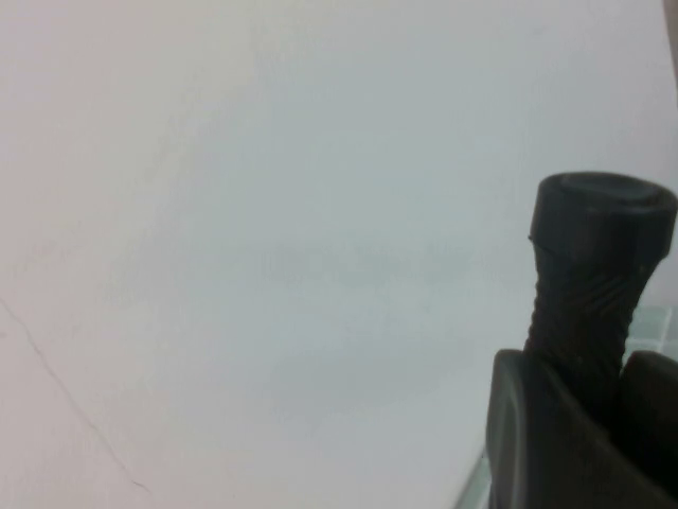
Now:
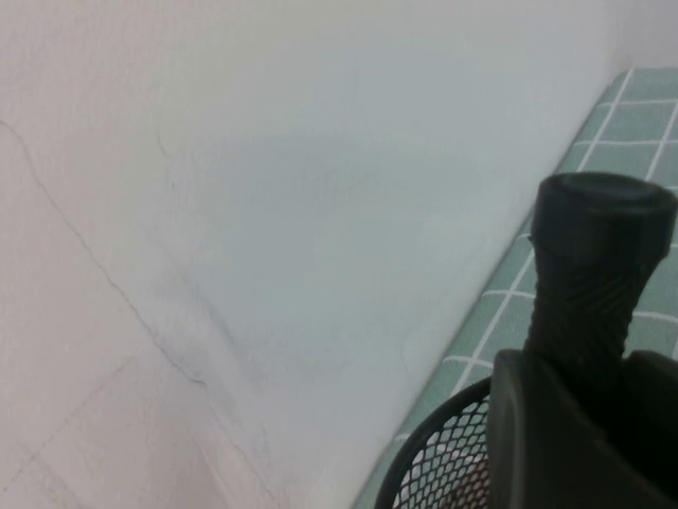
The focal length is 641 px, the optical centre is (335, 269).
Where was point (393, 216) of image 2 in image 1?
[377, 448]
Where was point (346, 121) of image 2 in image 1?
[342, 391]
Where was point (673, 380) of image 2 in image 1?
on the gripper
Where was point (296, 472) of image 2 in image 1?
out of view
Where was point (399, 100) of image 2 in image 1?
[380, 364]
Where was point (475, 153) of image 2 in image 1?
[439, 383]
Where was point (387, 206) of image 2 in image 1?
[372, 442]
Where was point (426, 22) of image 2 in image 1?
[399, 307]
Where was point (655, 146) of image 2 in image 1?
hidden
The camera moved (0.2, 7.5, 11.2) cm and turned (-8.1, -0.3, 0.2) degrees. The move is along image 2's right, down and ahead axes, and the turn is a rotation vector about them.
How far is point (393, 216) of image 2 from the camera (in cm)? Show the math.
Same point in image 1: (377, 448)
Lens distortion: small
Without the rotation = (377, 448) rotated by (8.1, 0.3, -0.2) degrees = (380, 353)
Shift in y = 353 - 216 = 137 px
Pixels from centre = 353 - 269 = 84 px
Depth = (focal length * move down - pixels from centre * move ahead) / shift = (641 * 7.5 - 84 * 11.2) / 137 = (4807.5 - 940.8) / 137 = 3866.7 / 137 = 28.2 cm
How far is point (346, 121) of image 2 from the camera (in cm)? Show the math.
Same point in image 1: (342, 391)
Lens distortion: small
Without the rotation = (342, 391) rotated by (8.1, 0.3, -0.2) degrees = (345, 299)
Shift in y = 299 - 121 = 178 px
Pixels from centre = 299 - 269 = 30 px
Depth = (focal length * move down - pixels from centre * move ahead) / shift = (641 * 7.5 - 30 * 11.2) / 178 = (4807.5 - 336) / 178 = 4471.5 / 178 = 25.1 cm
